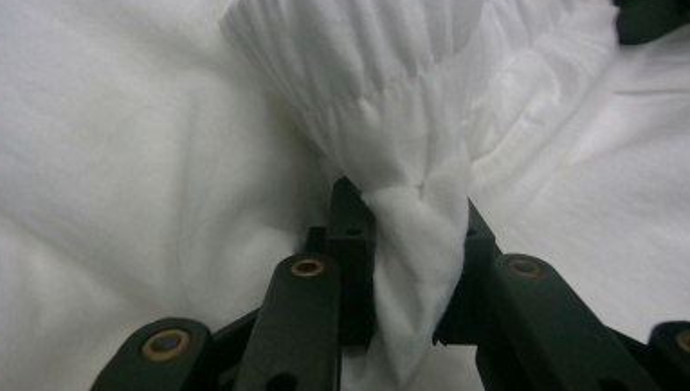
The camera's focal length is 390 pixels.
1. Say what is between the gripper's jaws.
A gathered piece of white fabric.
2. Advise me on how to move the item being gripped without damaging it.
Keep a gentle but firm hold and lift it slowly so that the stitching isn't strained or snagged.
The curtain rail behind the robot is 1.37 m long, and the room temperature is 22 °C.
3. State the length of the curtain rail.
The curtain rail is 1.37 m long.
4. Compute the depth of the point at pixel (137, 132) in camera coordinates. Roughly is fine.
4 inches
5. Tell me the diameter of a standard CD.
A standard CD is 12 cm in diameter.
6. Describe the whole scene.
A dark robotic gripper with brass-coloured pivots reaches in from the bottom of the view and pinches a gathered piece of white fabric. More white, softly wrinkled fabric fills the background. A dark object is partly visible in the top right corner.
